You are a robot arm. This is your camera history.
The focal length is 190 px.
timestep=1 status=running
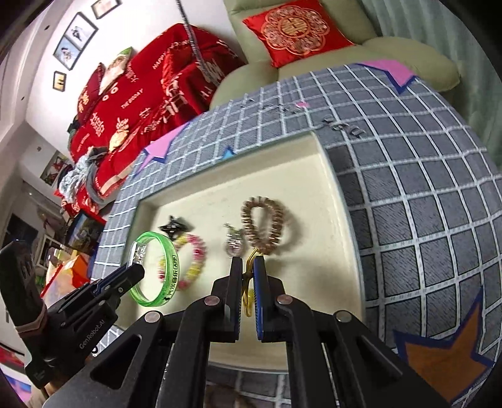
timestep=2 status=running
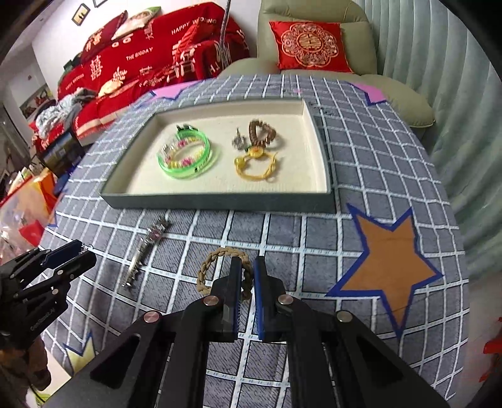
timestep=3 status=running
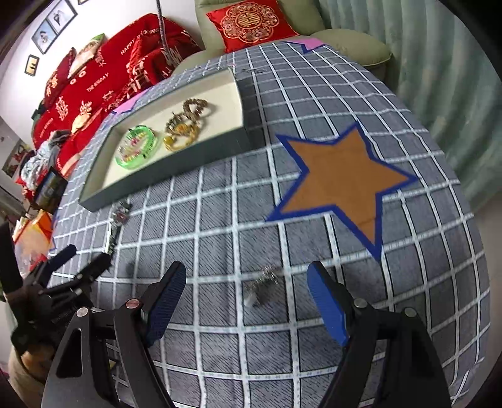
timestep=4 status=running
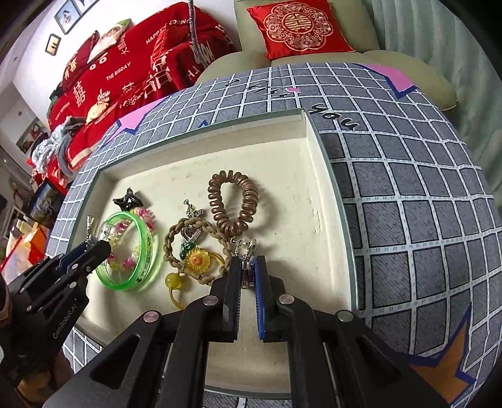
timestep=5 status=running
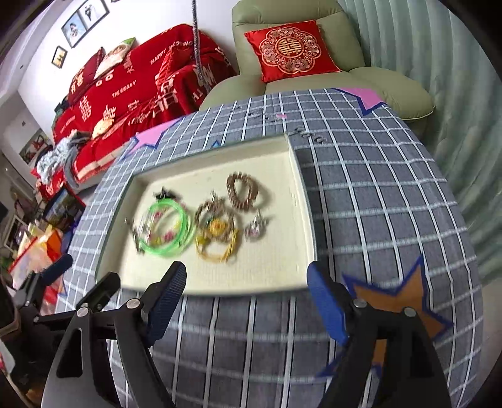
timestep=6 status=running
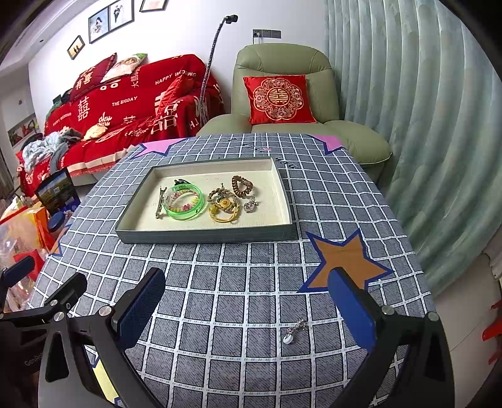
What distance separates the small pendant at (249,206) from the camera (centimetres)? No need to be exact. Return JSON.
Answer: {"value_cm": 34}
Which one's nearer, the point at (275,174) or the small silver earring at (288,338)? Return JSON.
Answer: {"value": "small silver earring at (288,338)"}
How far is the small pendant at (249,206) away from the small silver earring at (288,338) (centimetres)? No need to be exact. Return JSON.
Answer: {"value_cm": 23}
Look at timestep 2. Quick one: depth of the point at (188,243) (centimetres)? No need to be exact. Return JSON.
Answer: {"value_cm": 20}
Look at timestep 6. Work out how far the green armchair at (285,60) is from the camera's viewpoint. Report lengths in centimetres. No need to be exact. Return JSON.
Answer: {"value_cm": 102}
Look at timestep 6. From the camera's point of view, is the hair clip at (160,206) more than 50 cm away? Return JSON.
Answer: {"value": false}
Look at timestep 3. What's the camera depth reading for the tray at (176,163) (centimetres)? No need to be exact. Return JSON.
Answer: {"value_cm": 20}
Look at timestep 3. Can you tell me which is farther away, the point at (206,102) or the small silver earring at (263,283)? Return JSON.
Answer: {"value": "point at (206,102)"}
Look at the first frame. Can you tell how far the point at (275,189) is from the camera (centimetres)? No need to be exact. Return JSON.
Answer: {"value_cm": 21}
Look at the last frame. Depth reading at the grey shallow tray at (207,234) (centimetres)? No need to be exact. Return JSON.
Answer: {"value_cm": 28}
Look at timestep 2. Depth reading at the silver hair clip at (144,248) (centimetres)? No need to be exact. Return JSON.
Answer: {"value_cm": 20}
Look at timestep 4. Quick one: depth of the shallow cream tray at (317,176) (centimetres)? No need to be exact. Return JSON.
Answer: {"value_cm": 15}
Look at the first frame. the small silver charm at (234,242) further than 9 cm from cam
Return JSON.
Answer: {"value": true}
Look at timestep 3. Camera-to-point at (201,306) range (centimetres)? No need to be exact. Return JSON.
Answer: {"value_cm": 15}
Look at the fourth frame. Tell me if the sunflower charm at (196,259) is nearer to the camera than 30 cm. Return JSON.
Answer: {"value": true}
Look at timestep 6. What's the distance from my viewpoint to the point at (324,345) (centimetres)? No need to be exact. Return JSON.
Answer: {"value_cm": 17}
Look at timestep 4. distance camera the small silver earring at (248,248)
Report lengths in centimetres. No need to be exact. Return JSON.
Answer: {"value_cm": 14}
